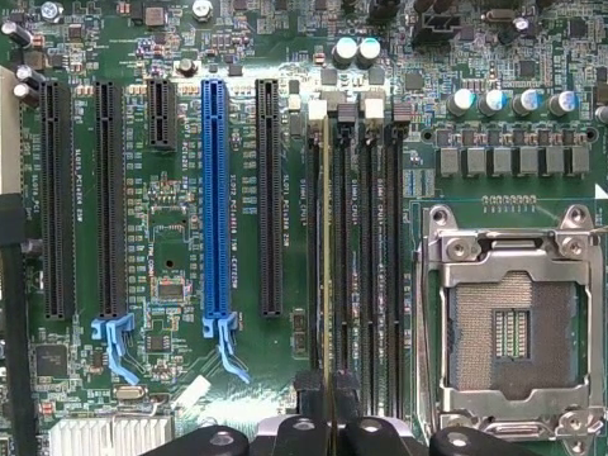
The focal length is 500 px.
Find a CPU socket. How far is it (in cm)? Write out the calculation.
Pixel: (517, 322)
Edge pixels: (416, 331), (603, 331)
Size in pixels = 603 - 416 = 187 px
True size ≈ 7.6 cm
Depth = focal length · true size / size in pixels = 500 · 7.6 / 187 = 20.3 cm
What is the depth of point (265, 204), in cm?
19.3
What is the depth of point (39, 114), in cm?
18.7
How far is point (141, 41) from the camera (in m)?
0.19
